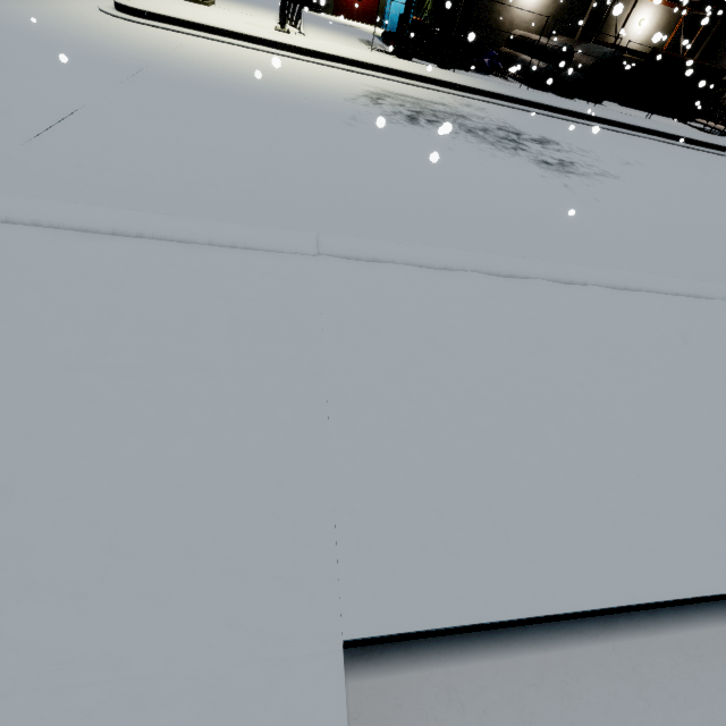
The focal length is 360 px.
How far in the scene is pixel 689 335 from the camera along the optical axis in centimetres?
320

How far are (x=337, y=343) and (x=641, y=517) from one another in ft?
6.05

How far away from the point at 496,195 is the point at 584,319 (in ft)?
11.3

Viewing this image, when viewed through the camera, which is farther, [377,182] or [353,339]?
[377,182]

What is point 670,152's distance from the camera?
12.3 m

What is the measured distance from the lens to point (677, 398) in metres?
2.54

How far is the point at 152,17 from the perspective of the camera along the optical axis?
32.7ft

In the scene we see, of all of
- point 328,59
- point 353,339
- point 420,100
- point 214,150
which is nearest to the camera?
point 353,339

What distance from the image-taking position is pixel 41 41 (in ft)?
22.0

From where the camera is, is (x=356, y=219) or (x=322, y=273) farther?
(x=356, y=219)

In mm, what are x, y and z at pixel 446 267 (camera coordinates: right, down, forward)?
(728, -837, 3168)

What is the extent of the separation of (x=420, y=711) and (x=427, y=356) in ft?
5.62

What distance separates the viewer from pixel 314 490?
5.21 feet

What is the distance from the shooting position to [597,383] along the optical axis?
2.47 m

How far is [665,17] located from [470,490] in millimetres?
31730

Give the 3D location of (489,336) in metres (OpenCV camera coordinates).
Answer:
(0.91, -0.19, 2.62)

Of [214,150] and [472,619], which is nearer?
[472,619]

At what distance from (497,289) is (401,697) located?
2.74 meters

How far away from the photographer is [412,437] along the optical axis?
6.16 feet

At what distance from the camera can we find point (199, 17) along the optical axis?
35.6 feet

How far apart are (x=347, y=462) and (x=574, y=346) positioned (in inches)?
80.2

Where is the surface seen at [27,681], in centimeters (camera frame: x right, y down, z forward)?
(-96, 91, 104)

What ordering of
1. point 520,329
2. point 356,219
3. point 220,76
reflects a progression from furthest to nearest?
point 220,76, point 356,219, point 520,329
